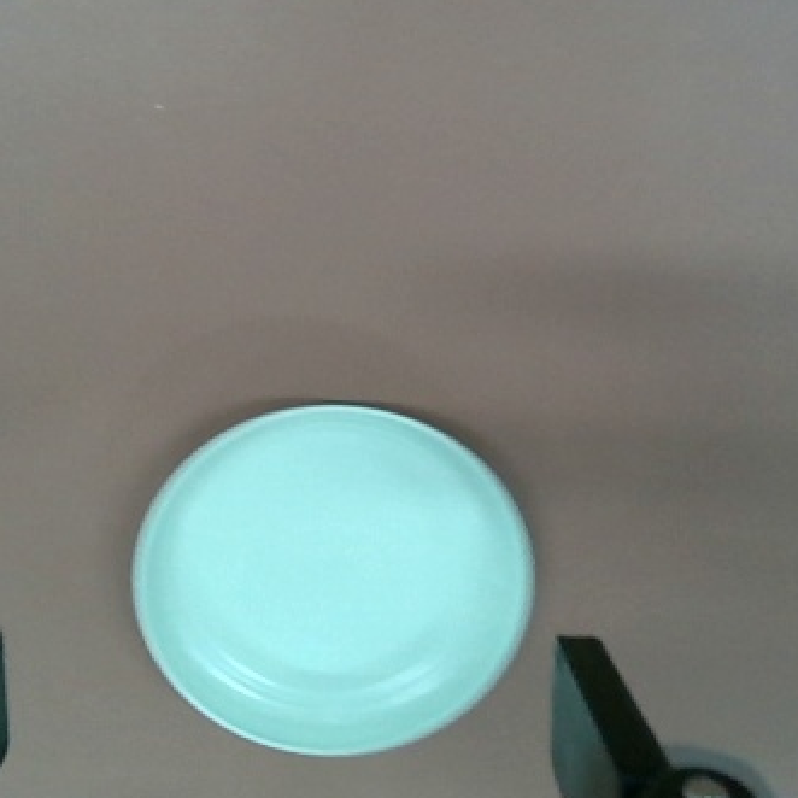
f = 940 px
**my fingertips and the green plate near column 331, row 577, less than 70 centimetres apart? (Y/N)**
Y.

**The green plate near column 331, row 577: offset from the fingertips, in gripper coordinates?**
Right: 0.5 centimetres, down: 11.3 centimetres and forward: 31.3 centimetres.

